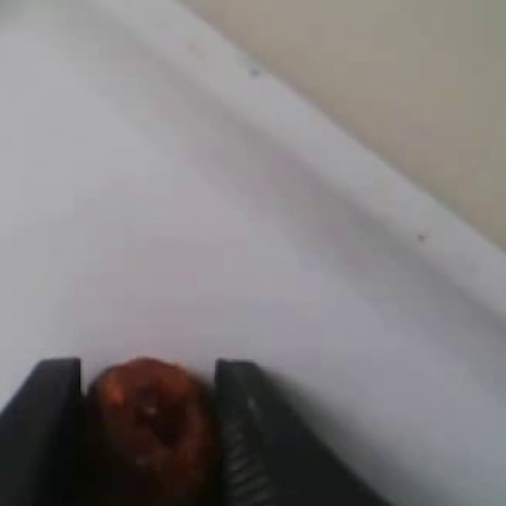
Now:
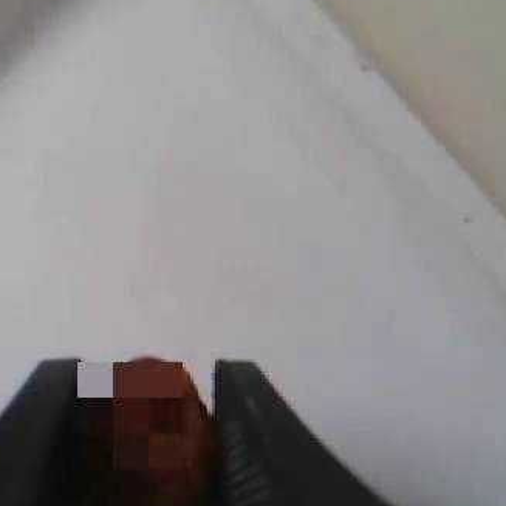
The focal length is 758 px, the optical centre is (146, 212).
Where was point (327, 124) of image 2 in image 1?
[297, 238]
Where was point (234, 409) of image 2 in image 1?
on the gripper
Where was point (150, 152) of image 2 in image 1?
[95, 288]
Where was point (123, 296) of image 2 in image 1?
hidden
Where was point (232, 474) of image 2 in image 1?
on the gripper
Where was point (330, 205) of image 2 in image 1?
[314, 331]
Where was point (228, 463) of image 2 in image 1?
on the gripper
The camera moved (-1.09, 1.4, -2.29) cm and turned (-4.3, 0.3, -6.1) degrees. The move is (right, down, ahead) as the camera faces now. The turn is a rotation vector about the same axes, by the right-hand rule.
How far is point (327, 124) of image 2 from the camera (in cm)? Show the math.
Same point in image 1: (297, 238)
Lens distortion: small
Corrected for the turn = (297, 238) rotated by (4.3, -0.3, 6.1) degrees = (292, 197)
Shift in y = 197 - 124 = 73 px
Pixels from centre = 197 - 212 = -15 px
Depth = (focal length · move down - pixels from centre · move ahead) / shift = (758 · 1.4 - (-15) · (-2.29)) / 73 = (1061.2 - 34.35) / 73 = 1026.85 / 73 = 14.1 cm
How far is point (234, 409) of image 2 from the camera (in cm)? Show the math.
Same point in image 1: it moves with the camera, so can't triangulate
Depth by eye ≈ 9.9 cm
